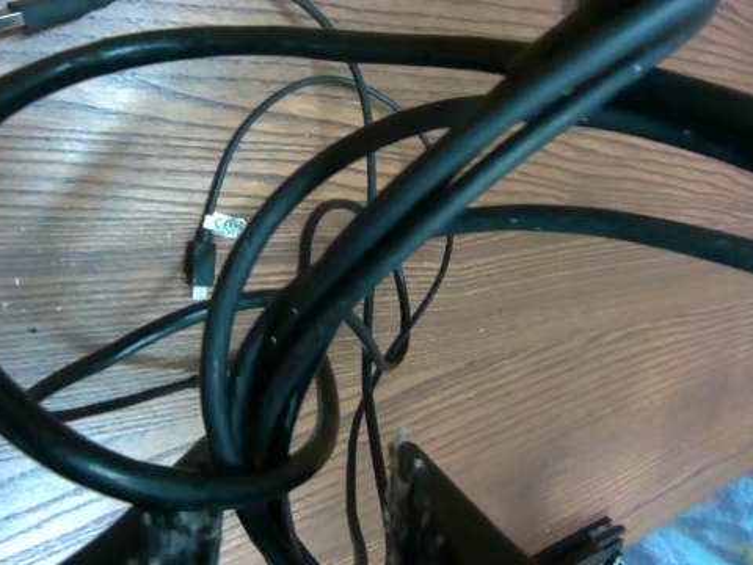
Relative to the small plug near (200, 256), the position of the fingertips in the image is lower.
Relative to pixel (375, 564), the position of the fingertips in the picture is higher.
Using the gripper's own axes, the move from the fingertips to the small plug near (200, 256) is 54 mm to the left, 22 mm down and 151 mm forward.
